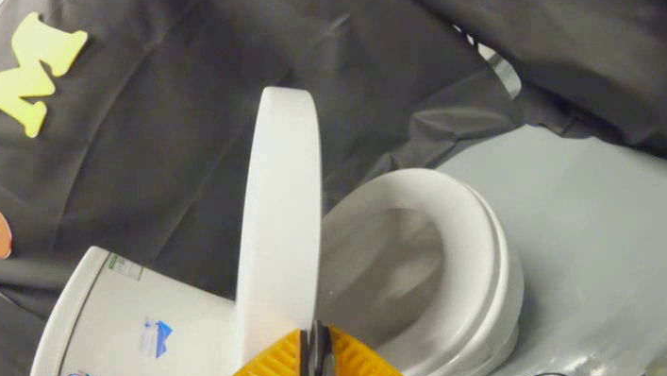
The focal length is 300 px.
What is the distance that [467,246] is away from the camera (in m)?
0.276

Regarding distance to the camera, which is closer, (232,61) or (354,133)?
(232,61)

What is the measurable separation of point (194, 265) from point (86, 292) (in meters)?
0.769

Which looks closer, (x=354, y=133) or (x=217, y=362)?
(x=217, y=362)

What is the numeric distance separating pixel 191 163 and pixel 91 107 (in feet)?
1.361

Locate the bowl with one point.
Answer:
(385,264)

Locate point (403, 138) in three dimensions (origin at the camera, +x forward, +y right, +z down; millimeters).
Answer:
(1108, 262, -215)

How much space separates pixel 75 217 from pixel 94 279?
0.665m

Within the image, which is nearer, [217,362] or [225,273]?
[217,362]

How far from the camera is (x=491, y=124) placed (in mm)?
975

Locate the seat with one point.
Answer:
[456,245]

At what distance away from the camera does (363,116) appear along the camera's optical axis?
3.417 feet

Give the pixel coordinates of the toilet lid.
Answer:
[278, 216]

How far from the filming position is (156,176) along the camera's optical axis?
0.878 meters

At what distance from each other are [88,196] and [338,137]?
3.007 feet

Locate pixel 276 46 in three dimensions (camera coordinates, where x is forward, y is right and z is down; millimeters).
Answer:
(872, -173, -528)

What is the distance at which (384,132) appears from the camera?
1.081m

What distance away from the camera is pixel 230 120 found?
0.912 meters

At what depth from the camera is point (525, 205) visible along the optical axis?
0.718 meters

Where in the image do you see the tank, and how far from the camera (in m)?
[125,339], 0.319 m

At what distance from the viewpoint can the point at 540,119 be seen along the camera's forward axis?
2.722 feet
